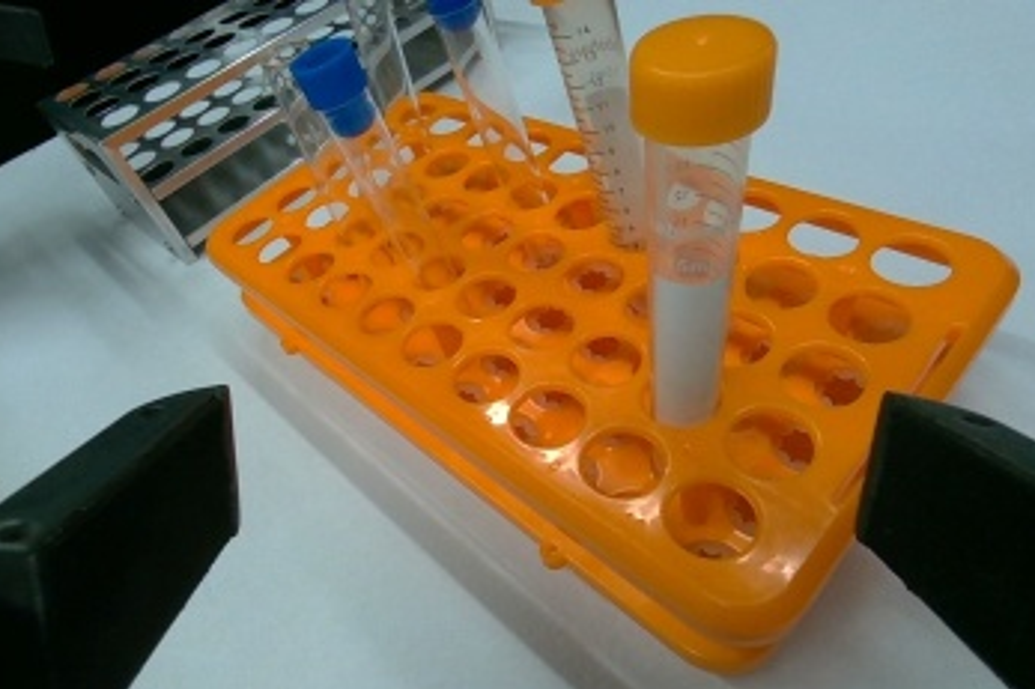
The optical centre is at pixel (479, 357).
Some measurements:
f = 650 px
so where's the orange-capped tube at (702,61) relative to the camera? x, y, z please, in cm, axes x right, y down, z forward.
(3.2, -4.2, 9.2)
